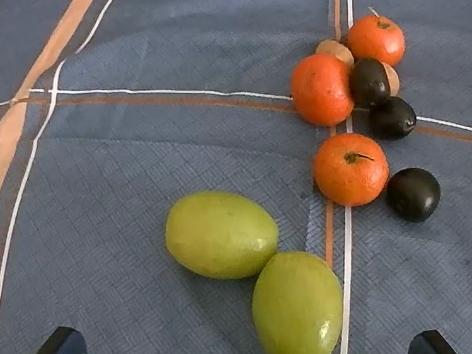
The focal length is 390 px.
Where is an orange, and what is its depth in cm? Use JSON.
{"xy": [350, 164], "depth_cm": 17.3}
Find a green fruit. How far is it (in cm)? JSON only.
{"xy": [298, 295], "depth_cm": 15.1}
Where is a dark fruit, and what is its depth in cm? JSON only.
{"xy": [413, 189], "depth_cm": 17.4}
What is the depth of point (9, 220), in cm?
21.5
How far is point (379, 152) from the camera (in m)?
0.18
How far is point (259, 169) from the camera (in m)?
0.20
